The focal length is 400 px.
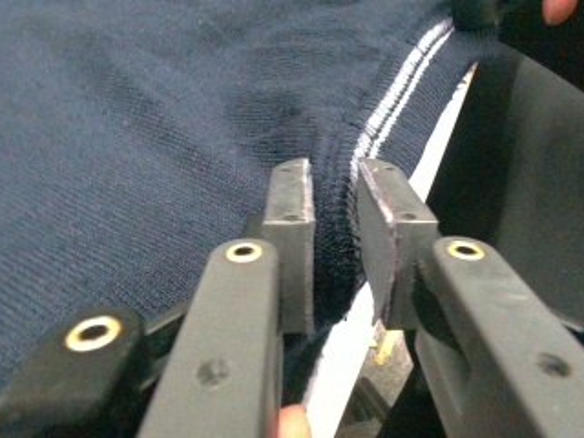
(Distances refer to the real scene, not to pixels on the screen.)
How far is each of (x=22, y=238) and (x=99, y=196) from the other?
24 mm

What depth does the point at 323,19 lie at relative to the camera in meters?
0.178

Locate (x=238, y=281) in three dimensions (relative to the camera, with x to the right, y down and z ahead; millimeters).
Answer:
(-9, 11, 68)

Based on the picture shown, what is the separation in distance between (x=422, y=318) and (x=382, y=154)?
62 millimetres

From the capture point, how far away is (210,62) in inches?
6.70

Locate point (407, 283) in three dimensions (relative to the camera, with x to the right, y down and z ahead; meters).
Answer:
(0.025, 0.014, 0.084)

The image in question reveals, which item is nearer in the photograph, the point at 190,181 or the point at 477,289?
the point at 477,289

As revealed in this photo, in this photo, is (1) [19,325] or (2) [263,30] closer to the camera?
(1) [19,325]

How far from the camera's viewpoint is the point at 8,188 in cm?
13.1

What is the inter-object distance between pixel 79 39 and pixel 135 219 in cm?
9.9

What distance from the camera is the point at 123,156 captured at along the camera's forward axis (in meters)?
0.139

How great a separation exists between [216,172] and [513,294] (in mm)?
93

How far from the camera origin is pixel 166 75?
163 millimetres

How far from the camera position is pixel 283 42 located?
0.562 ft

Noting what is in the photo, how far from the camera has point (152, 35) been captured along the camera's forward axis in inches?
6.97

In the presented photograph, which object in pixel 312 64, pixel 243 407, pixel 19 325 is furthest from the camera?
pixel 312 64

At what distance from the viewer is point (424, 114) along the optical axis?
0.499 feet
